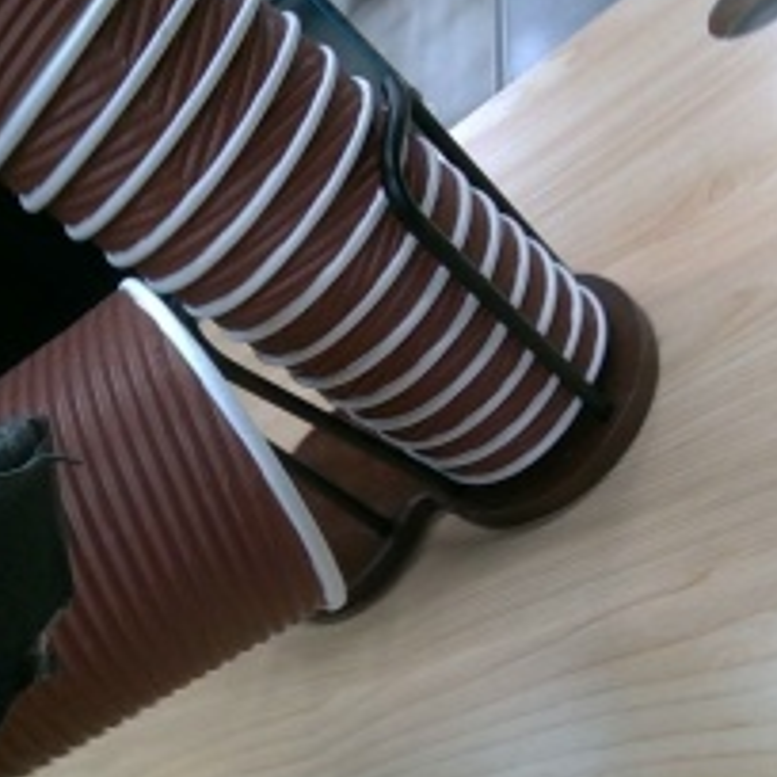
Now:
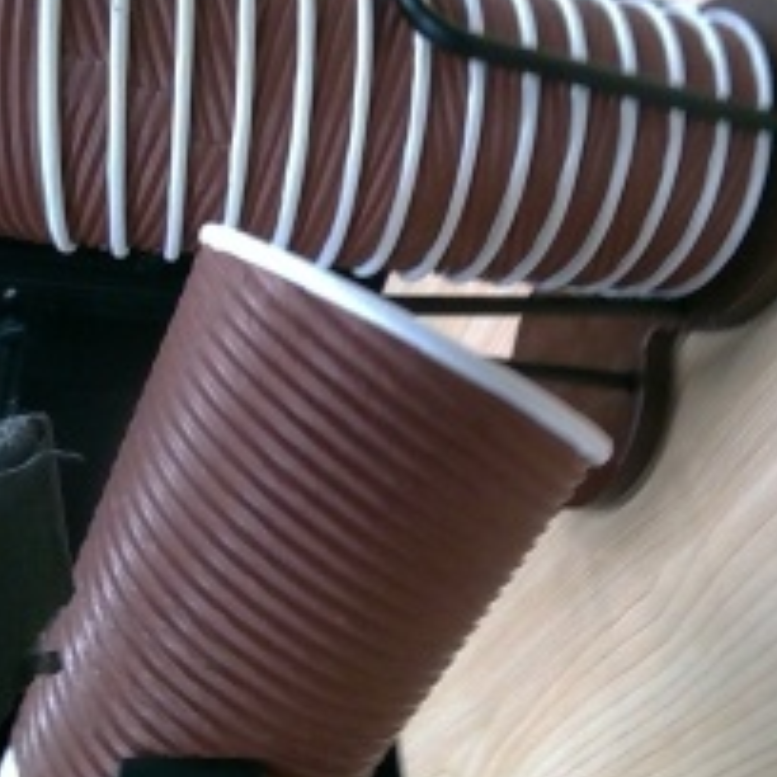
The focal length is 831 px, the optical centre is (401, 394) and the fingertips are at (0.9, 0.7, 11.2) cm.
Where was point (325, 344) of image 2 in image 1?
[196, 431]
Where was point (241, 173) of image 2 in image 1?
[186, 214]
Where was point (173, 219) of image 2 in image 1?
[103, 213]
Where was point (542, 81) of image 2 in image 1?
[450, 278]
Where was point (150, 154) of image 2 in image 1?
[120, 155]
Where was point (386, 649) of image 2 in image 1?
[111, 683]
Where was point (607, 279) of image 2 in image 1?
[415, 444]
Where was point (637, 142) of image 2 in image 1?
[493, 358]
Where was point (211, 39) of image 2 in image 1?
[225, 100]
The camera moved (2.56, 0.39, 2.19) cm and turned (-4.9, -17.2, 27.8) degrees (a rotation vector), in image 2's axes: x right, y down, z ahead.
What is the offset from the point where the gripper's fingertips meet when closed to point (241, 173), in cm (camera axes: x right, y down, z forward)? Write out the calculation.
In image 1: (186, 214)
Lens distortion: small
With the camera's turn undone = (186, 214) rotated by (4.9, 17.2, -27.8) degrees = (356, 210)
Disparity in x = 356 − 241 = 115 px
Pixels from centre = 356 − 401 = -45 px
Depth = (focal length × move right − pixels from centre × move ahead) ÷ disparity = (831 × 2.56 − (-45) × 2.19) ÷ 115 = (2127.36 − (-98.55)) ÷ 115 = 2225.91 ÷ 115 = 19.4 cm
Right of the camera = (x − centre x) × depth ÷ focal length = (241 − 401) × 19.4 ÷ 831 = -3.7 cm
Down from the camera = (y − centre y) × depth ÷ focal length = (173 − 394) × 19.4 ÷ 831 = -5.2 cm
Offset = (right, down, depth) − fingertips = (-3.7, -5.2, 19.4) − (0.9, 0.7, 11.2) = (-4.6, -5.9, 8.2) cm
Would the fingertips close on that exact spot? no
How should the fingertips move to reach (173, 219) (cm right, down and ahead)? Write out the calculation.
In image 1: (103, 213)
Lens distortion: small
With the camera's turn undone = (103, 213) rotated by (4.9, 17.2, -27.8) degrees = (291, 250)
Disparity in x = 291 − 173 = 118 px
Pixels from centre = 291 − 401 = -110 px
Depth = (focal length × move right − pixels from centre × move ahead) ÷ disparity = (831 × 2.56 − (-110) × 2.19) ÷ 118 = (2127.36 − (-240.9)) ÷ 118 = 2368.26 ÷ 118 = 20.1 cm
Right of the camera = (x − centre x) × depth ÷ focal length = (173 − 401) × 20.1 ÷ 831 = -5.5 cm
Down from the camera = (y − centre y) × depth ÷ focal length = (219 − 394) × 20.1 ÷ 831 = -4.2 cm
Offset = (right, down, depth) − fingertips = (-5.5, -4.2, 20.1) − (0.9, 0.7, 11.2) = (-6.4, -4.9, 8.9) cm
Would the fingertips close on that exact spot? no
